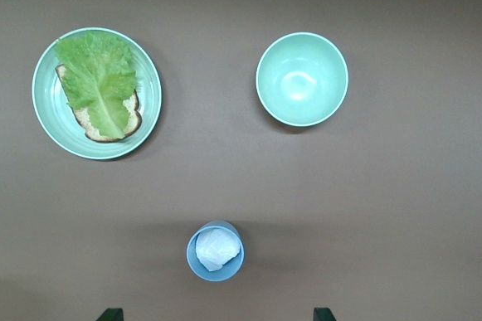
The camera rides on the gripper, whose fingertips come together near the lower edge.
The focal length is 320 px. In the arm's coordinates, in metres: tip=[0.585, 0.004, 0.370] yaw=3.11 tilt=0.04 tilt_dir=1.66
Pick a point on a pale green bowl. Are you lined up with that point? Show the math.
Pale green bowl: at (302, 69)
Spot straight below the gripper: (232, 201)
Offset right in the image: about 0.115 m
Offset up in the image: about 0.210 m
Image right, in the arm's axes = (cos(yaw), sin(yaw)) = (cos(3.11), sin(3.11)) = (-1.000, 0.032)
Image up, in the arm's axes = (-sin(yaw), cos(yaw)) = (-0.032, -1.000)
Move = offset right * image right + offset up * image up = 0.115 * (-1.000, 0.032) + 0.210 * (-0.032, -1.000) = (-0.122, -0.206) m
Goal = tip + move = (0.585, 0.004) + (-0.122, -0.206) = (0.463, -0.202) m
Length of the move = sqrt((-0.122)^2 + (-0.206)^2) = 0.239 m
Lined up (within 0.02 m)? 0.239 >= 0.02, so no
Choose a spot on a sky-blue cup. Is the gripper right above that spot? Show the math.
Sky-blue cup: at (221, 274)
Spot straight below the gripper: (232, 201)
Offset right in the image: about -0.016 m
Offset up in the image: about -0.093 m
Image right, in the arm's axes = (cos(yaw), sin(yaw)) = (cos(3.11), sin(3.11)) = (-1.000, 0.032)
Image up, in the arm's axes = (-sin(yaw), cos(yaw)) = (-0.032, -1.000)
Move = offset right * image right + offset up * image up = -0.016 * (-1.000, 0.032) + (-0.093) * (-0.032, -1.000) = (0.019, 0.092) m
Goal = tip + move = (0.585, 0.004) + (0.019, 0.092) = (0.604, 0.096) m
Length of the move = sqrt(0.019^2 + 0.092^2) = 0.094 m
Lined up (within 0.02 m)? 0.094 >= 0.02, so no
